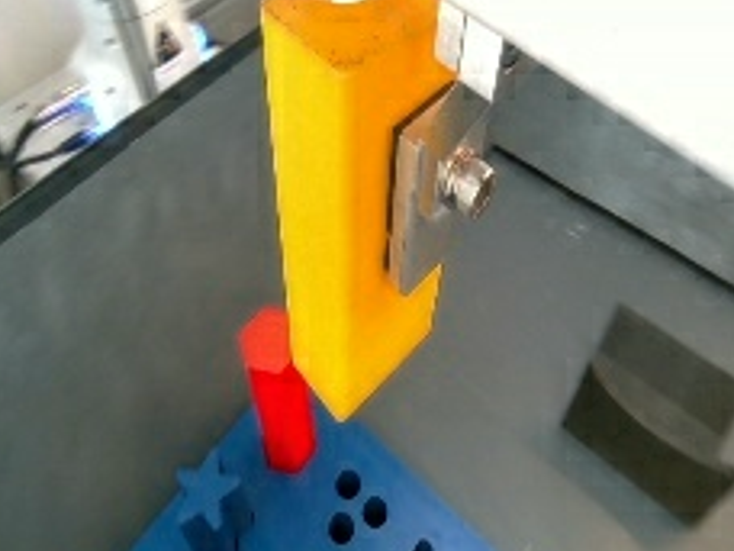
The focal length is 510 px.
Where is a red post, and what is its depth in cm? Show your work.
Pixel: (281, 397)
Endpoints: (260, 313), (299, 473)
Size in the image = √((299 − 260)² + (473 − 313)²) = 165 px
Real size ≈ 10.9 cm
Distance = focal length × real size ÷ size in the image = 510 × 10.9 ÷ 165 = 33.7 cm
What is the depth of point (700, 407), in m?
0.450
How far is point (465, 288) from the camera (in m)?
0.540
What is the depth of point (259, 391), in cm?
32.7
